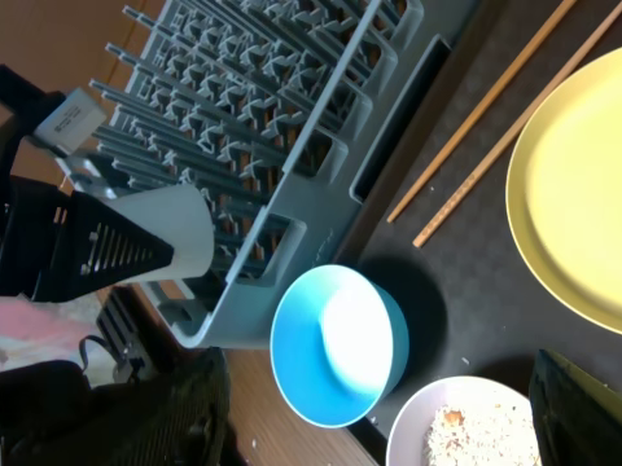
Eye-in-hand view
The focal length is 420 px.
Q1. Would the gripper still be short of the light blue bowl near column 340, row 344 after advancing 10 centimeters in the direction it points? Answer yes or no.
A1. Yes.

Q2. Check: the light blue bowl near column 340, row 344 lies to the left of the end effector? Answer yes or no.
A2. Yes.

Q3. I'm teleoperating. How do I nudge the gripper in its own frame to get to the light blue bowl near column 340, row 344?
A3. Left by 3.1 centimeters, down by 17.0 centimeters and forward by 21.9 centimeters.

